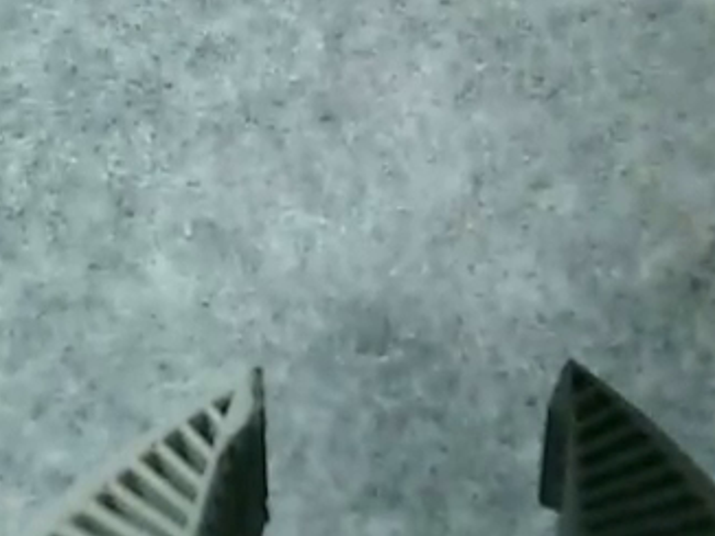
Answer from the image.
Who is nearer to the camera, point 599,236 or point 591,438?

point 591,438

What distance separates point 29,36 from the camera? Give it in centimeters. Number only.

16.3

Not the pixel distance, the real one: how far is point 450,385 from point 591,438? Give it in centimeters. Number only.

3.6

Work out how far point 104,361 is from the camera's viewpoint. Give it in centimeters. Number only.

15.1

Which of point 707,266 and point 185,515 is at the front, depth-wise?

point 185,515

